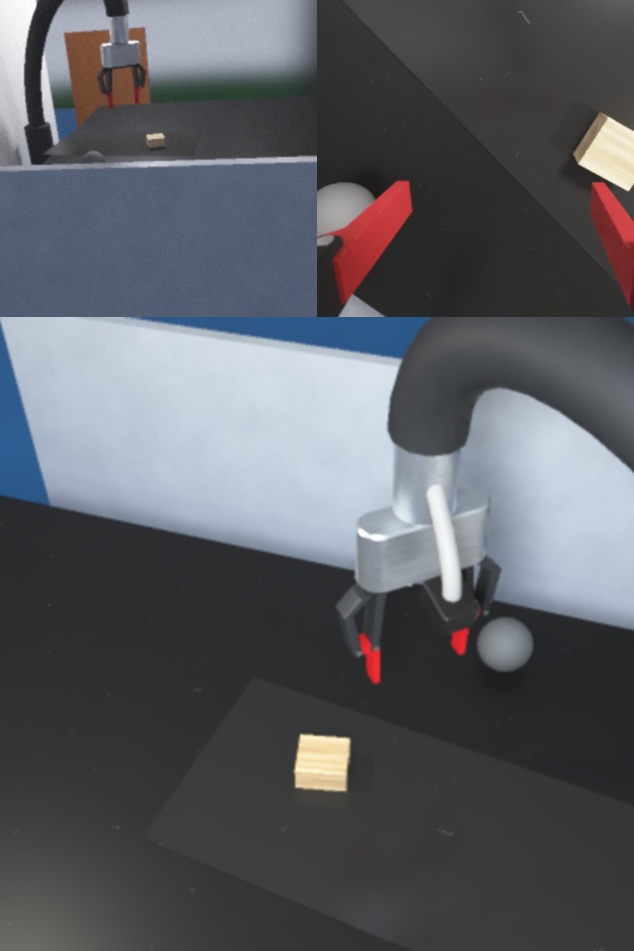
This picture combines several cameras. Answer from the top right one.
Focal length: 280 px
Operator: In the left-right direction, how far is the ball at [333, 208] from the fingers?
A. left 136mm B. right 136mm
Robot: A
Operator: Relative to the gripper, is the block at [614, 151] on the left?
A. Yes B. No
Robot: B
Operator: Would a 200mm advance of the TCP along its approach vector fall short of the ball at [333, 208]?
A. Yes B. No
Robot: B
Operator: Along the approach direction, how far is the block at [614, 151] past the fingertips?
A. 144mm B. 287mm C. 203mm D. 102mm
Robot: D
